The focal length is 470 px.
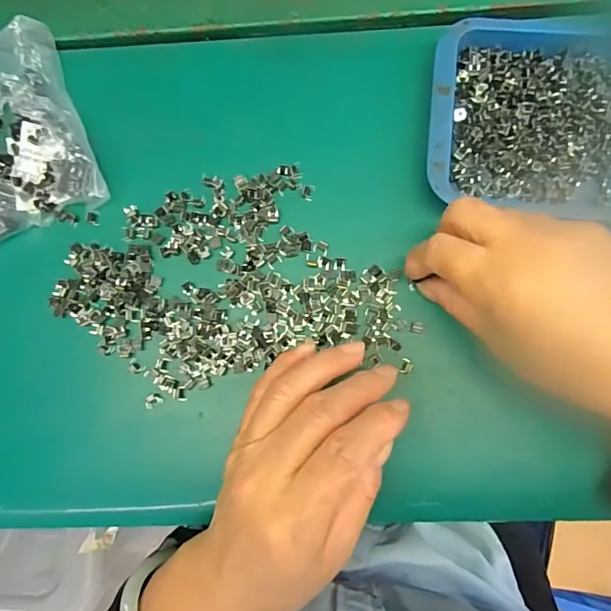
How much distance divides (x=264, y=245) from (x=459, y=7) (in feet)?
0.651

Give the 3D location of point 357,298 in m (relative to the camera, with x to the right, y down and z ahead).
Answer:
(0.031, -0.005, 0.276)

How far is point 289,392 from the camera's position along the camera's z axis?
0.712 ft

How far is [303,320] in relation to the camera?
0.275 m

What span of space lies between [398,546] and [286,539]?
0.793ft

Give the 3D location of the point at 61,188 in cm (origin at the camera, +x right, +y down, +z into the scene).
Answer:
(-15.2, -7.3, 29.4)

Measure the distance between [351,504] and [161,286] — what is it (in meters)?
0.165

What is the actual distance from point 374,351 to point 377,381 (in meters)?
0.042

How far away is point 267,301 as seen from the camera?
0.912 feet

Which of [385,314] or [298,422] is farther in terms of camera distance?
[385,314]

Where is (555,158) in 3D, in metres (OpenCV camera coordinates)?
(0.147, -0.087, 0.275)

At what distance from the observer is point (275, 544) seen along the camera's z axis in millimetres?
194

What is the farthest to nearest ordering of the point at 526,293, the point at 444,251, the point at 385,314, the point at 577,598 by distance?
the point at 577,598 → the point at 385,314 → the point at 444,251 → the point at 526,293

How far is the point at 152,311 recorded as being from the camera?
280 millimetres

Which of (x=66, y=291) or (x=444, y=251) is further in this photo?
(x=66, y=291)

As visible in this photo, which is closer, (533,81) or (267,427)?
(267,427)

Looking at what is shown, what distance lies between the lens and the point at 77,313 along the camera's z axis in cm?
28.3

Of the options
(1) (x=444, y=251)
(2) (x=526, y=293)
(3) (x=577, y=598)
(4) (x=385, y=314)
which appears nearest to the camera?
(2) (x=526, y=293)

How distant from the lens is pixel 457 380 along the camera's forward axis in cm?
26.9

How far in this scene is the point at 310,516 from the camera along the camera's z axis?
191 millimetres

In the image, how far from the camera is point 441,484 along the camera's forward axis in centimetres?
26.3

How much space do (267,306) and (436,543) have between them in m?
0.264

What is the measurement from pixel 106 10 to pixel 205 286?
0.663ft
